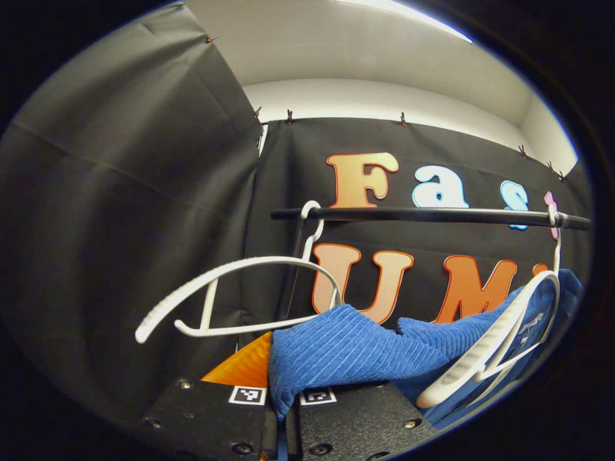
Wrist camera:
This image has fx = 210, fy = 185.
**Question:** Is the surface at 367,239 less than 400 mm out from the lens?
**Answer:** no

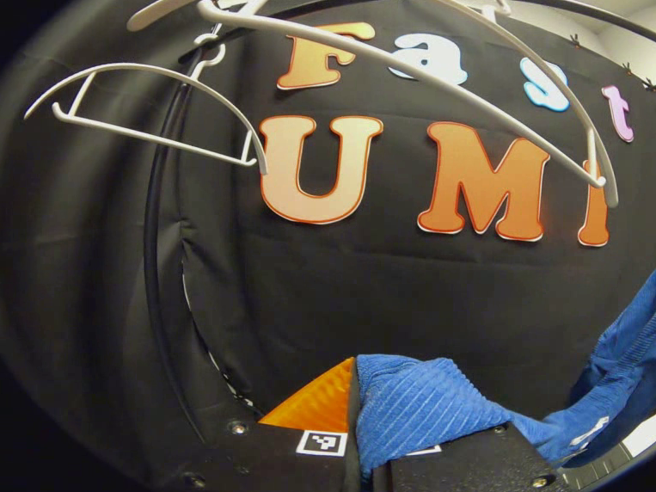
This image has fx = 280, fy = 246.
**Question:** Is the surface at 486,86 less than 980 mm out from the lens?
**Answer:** yes

